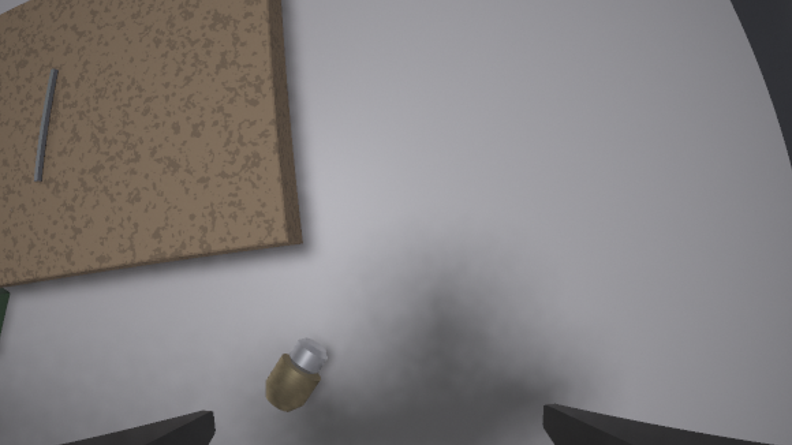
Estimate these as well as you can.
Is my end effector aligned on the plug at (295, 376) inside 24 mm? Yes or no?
No
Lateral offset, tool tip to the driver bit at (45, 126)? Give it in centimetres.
16.5 left
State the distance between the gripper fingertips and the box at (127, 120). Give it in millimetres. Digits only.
174
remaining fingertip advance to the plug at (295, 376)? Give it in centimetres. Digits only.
9.3
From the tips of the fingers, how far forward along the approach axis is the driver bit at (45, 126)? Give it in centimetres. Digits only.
6.1
